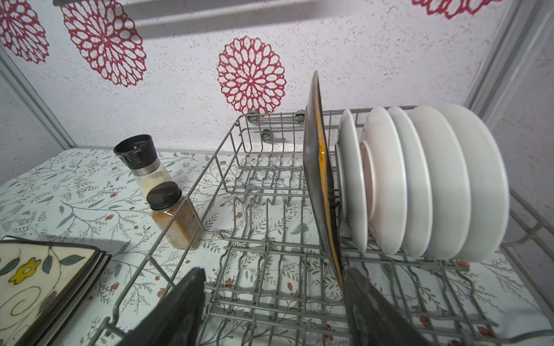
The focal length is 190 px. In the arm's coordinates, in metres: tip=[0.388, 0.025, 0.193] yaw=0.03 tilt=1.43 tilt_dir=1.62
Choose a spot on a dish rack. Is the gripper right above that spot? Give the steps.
Dish rack: at (254, 306)
Where the gripper would land: below the picture
Error right in the picture ≈ -0.041 m
Error up in the picture ≈ 0.057 m
Picture right, in the arm's axes = (cos(yaw), sin(yaw)) = (cos(0.03), sin(0.03)) = (1.000, 0.030)
Picture up, in the arm's axes = (-sin(yaw), cos(yaw)) = (-0.030, 1.000)
Move = error right * picture right + error up * picture up = -0.041 * (1.000, 0.030) + 0.057 * (-0.030, 1.000) = (-0.043, 0.056) m
Target = tip + move = (0.388, 0.025) + (-0.043, 0.056) = (0.345, 0.081) m
Length of the move = sqrt((-0.043)^2 + 0.056^2) = 0.071 m
Lined up (within 0.02 m)? 0.071 >= 0.02, so no
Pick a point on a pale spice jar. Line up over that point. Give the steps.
Pale spice jar: at (164, 197)
Where the gripper would land: below the picture
Error right in the picture ≈ -0.156 m
Error up in the picture ≈ 0.149 m
Picture right, in the arm's axes = (cos(yaw), sin(yaw)) = (cos(0.03), sin(0.03)) = (1.000, 0.030)
Picture up, in the arm's axes = (-sin(yaw), cos(yaw)) = (-0.030, 1.000)
Move = error right * picture right + error up * picture up = -0.156 * (1.000, 0.030) + 0.149 * (-0.030, 1.000) = (-0.160, 0.144) m
Target = tip + move = (0.388, 0.025) + (-0.160, 0.144) = (0.228, 0.169) m
Length of the move = sqrt((-0.160)^2 + 0.144^2) = 0.215 m
Lined up already (within 0.02 m)? 0.215 >= 0.02, so no
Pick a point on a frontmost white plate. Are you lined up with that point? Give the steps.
Frontmost white plate: at (379, 146)
Where the gripper would land: below the picture
Error right in the picture ≈ 0.117 m
Error up in the picture ≈ 0.140 m
Picture right, in the arm's axes = (cos(yaw), sin(yaw)) = (cos(0.03), sin(0.03)) = (1.000, 0.030)
Picture up, in the arm's axes = (-sin(yaw), cos(yaw)) = (-0.030, 1.000)
Move = error right * picture right + error up * picture up = 0.117 * (1.000, 0.030) + 0.140 * (-0.030, 1.000) = (0.113, 0.144) m
Target = tip + move = (0.388, 0.025) + (0.113, 0.144) = (0.501, 0.169) m
Length of the move = sqrt(0.113^2 + 0.144^2) = 0.183 m
Lined up (within 0.02 m)? 0.183 >= 0.02, so no
